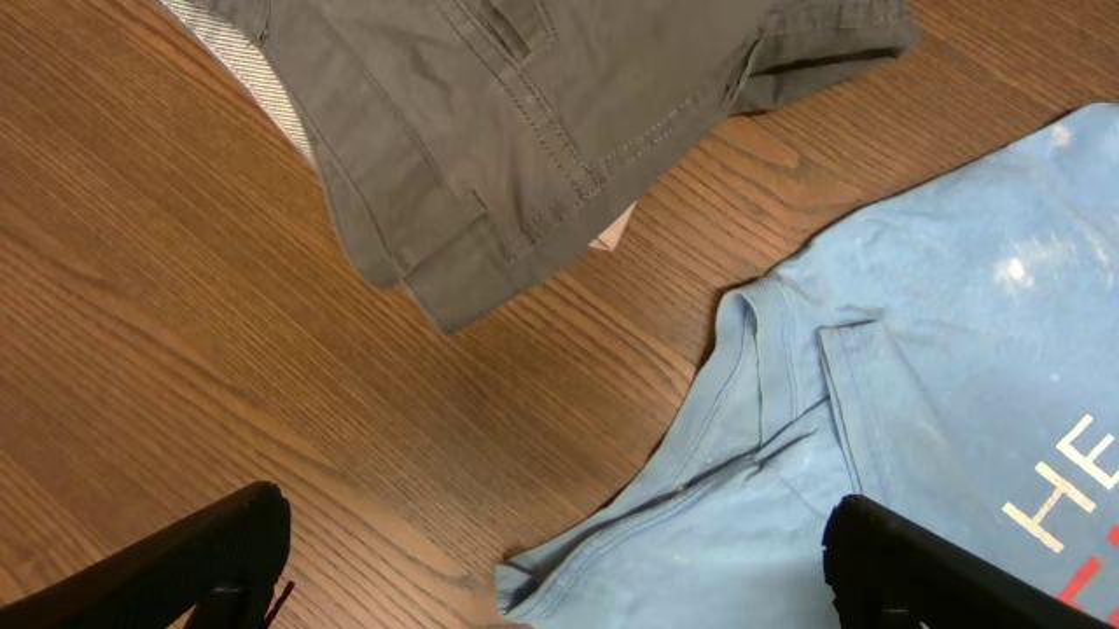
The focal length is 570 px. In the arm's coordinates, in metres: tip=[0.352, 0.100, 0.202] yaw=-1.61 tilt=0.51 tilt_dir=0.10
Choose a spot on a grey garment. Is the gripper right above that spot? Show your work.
Grey garment: at (499, 112)
Where the gripper would land: (588, 399)
Offset right in the picture ≈ -0.037 m
Offset up in the picture ≈ 0.126 m
Picture right, in the arm's axes = (cos(yaw), sin(yaw)) = (cos(-1.61), sin(-1.61)) = (-0.039, -0.999)
Picture up, in the arm's axes = (-sin(yaw), cos(yaw)) = (0.999, -0.039)
Move = offset right × picture right + offset up × picture up = -0.037 × (-0.039, -0.999) + 0.126 × (0.999, -0.039) = (0.127, 0.032) m
Target = tip + move = (0.352, 0.100) + (0.127, 0.032) = (0.479, 0.132) m
Length of the move = √(0.127² + 0.032²) = 0.131 m
Lined up (within 0.02 m)? 0.131 ≥ 0.02, so no
